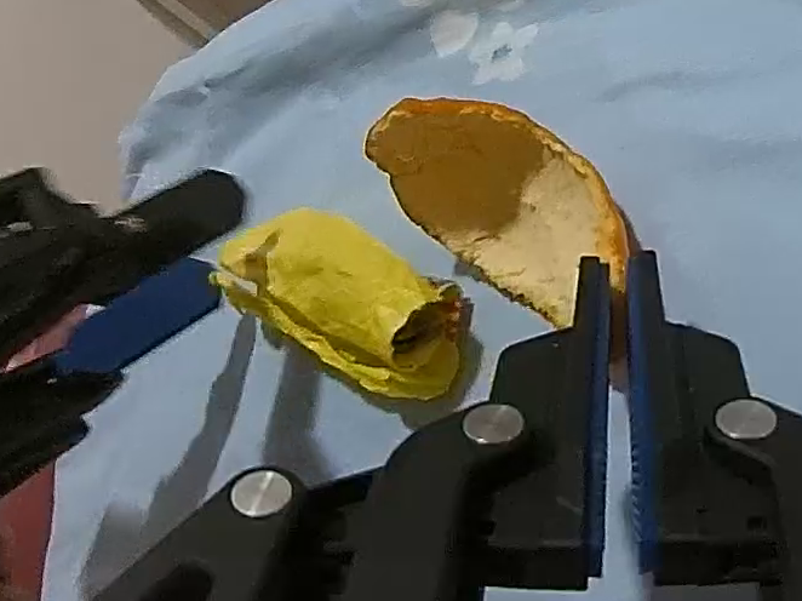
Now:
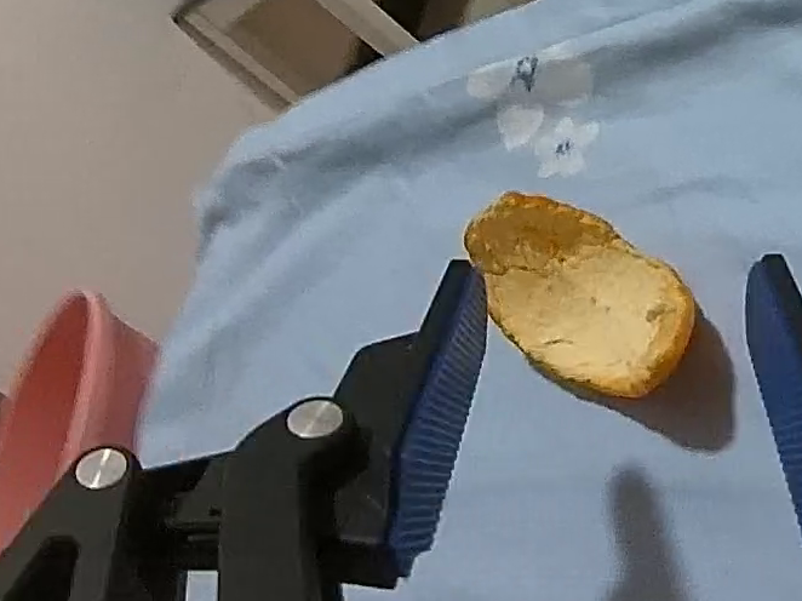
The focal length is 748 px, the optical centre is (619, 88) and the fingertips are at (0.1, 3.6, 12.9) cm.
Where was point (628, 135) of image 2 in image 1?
[570, 34]
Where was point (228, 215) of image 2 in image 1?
[155, 149]
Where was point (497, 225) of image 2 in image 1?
[404, 130]
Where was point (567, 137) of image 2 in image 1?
[504, 41]
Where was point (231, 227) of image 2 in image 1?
[159, 162]
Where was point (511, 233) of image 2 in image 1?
[423, 136]
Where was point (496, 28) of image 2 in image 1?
out of view
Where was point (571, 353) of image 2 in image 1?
[500, 253]
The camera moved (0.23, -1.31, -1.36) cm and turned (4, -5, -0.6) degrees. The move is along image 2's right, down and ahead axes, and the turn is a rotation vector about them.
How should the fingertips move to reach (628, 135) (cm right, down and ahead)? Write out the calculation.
Same point in image 1: (570, 34)
Lens distortion: small
With the camera's turn undone = (570, 34) rotated by (-4, 5, 0.6) degrees = (636, 86)
Disparity in y = 86 - 135 = -49 px
Pixels from centre = 86 - 88 = -2 px
Depth = (focal length * move down - pixels from centre * move ahead) / disparity = (748 * (-1.31) - (-2) * (-1.36)) / (-49) = (-979.88 - 2.72) / (-49) = -982.6 / (-49) = 20.1 cm
Right of the camera = (x - centre x) * depth / focal length = (628 - 619) * 20.1 / 748 = 0.2 cm
Down from the camera = (y - centre y) * depth / focal length = (135 - 88) * 20.1 / 748 = 1.3 cm
From the fingertips = (right, down, depth) - fingertips = (0.2, 1.3, 20.1) - (0.1, 3.6, 12.9) = (0.1, -2.3, 7.2) cm
Between the fingers? no
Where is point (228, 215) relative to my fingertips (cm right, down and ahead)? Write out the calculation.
Same point in image 1: (155, 149)
Lens distortion: too large to triangulate
Estimated depth ≈ 31.8 cm
Right of the camera ≈ -18.7 cm
Down from the camera ≈ 6.0 cm
From the fingertips = (right, down, depth) - fingertips = (-18.7, 6.0, 31.8) - (0.1, 3.6, 12.9) = (-18.8, 2.4, 18.9) cm
Between the fingers? no
